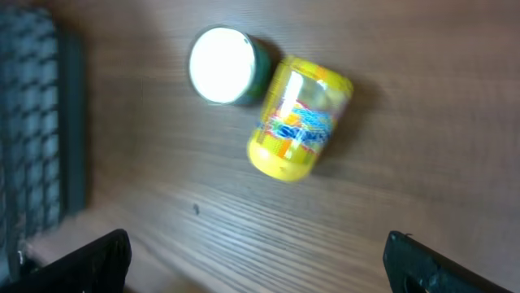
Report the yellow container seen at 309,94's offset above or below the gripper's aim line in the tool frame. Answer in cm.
Up by 2.6 cm.
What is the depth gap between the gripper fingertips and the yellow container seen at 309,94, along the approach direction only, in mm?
Approx. 118 mm.
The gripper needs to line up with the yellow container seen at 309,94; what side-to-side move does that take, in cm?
Right by 3.7 cm.
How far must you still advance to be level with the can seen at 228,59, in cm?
Approx. 18.7 cm.
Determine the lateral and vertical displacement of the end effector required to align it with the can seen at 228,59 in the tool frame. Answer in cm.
Left by 2.8 cm; up by 4.2 cm.
